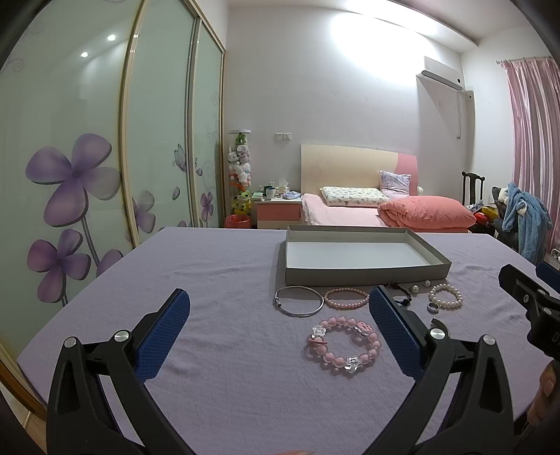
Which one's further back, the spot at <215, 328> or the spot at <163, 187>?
The spot at <163, 187>
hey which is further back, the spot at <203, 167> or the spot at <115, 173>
The spot at <203, 167>
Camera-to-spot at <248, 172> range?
Approximately 87.7 inches
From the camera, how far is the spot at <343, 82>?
Approximately 79.7 inches
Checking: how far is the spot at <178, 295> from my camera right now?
Approximately 3.7 inches
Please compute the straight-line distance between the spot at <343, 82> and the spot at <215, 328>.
Approximately 105.2 inches
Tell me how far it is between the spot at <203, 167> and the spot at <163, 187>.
Approximately 26.0 inches
